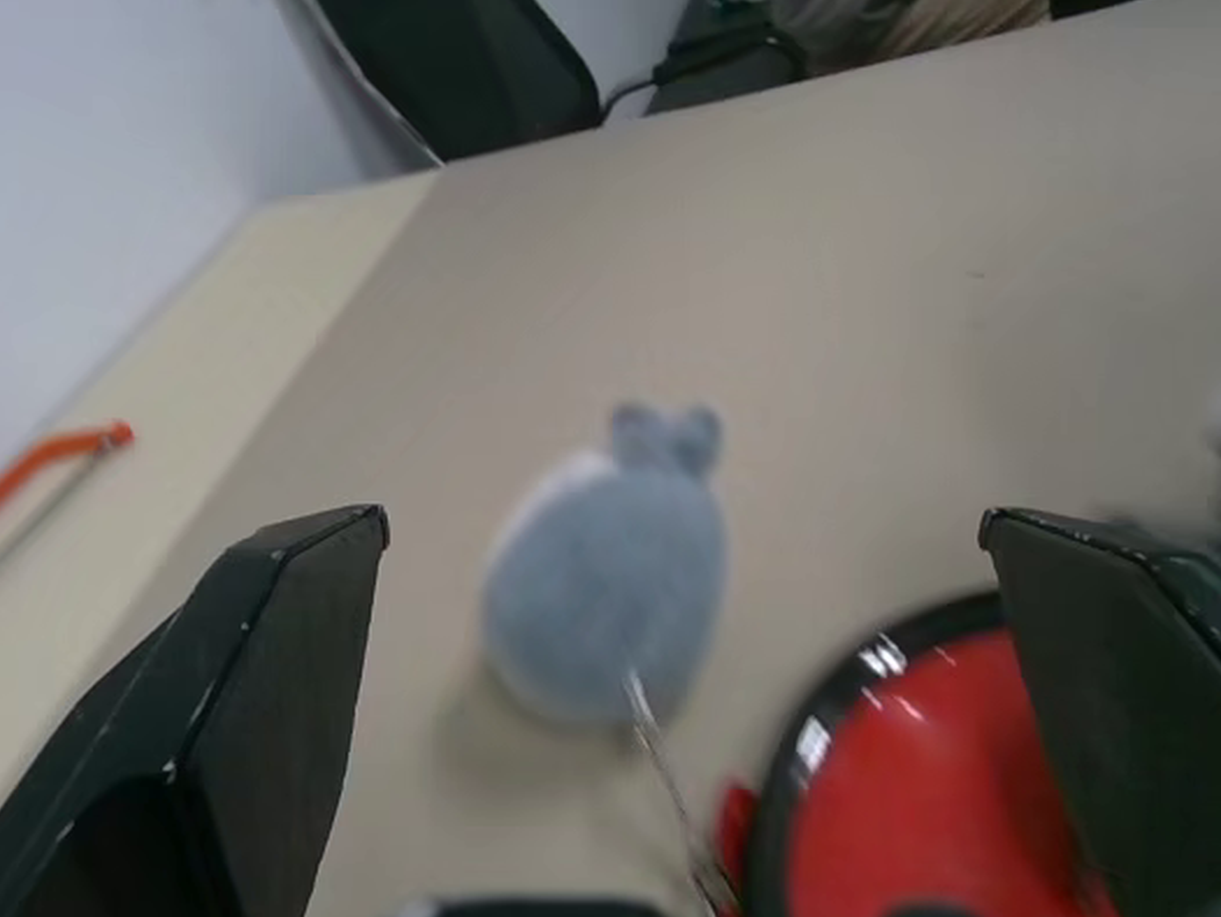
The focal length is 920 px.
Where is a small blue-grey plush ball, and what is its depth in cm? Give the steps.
Position in the image: (604, 583)
Edges: (604, 449), (604, 723)
Apparent span = 723 - 449 = 274 px
Real span ≈ 7.9 cm
Distance from the camera = focal length * real span / apparent span = 920 * 7.9 / 274 = 26.5 cm
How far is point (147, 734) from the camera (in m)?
0.06
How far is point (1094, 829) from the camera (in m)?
0.08
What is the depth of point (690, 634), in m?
0.26
